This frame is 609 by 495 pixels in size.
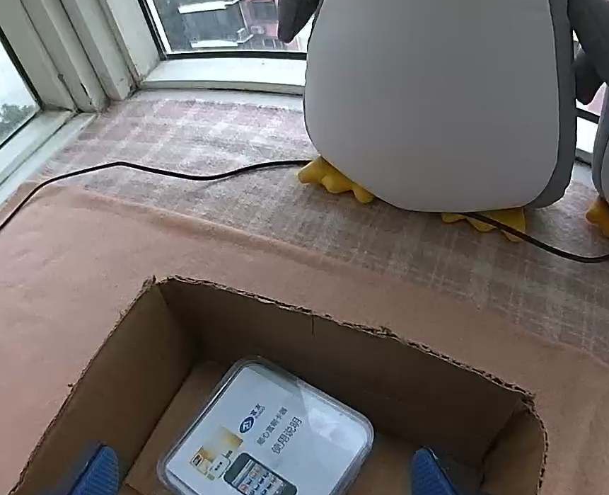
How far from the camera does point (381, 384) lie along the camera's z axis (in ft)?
0.538

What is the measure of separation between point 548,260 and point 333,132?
0.155 metres

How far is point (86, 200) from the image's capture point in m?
0.344

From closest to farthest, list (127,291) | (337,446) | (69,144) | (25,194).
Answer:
(337,446)
(127,291)
(25,194)
(69,144)

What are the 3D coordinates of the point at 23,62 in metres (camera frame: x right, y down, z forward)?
(-0.314, -0.235, 0.403)

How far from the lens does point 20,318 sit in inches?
10.53

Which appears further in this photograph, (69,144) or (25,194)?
(69,144)

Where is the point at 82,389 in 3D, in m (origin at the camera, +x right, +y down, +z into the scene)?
(-0.090, 0.055, 0.153)

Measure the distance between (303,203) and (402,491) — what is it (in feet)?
0.643

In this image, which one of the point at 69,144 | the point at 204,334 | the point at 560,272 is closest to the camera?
the point at 204,334

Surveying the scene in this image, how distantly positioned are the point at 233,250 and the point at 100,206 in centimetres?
14.1

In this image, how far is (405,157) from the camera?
0.244 m

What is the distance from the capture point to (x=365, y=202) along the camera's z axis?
0.291 m

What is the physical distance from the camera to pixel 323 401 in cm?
16.8

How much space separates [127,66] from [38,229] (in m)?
0.233

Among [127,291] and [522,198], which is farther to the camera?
[127,291]

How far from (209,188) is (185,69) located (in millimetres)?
210

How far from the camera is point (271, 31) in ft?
1.329

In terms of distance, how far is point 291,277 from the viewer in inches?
10.09

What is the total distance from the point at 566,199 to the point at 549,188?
60mm

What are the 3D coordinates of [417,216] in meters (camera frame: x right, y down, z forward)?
(0.074, -0.022, 0.280)

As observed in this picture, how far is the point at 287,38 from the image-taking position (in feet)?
0.871

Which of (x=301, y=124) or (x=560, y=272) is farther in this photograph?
(x=301, y=124)
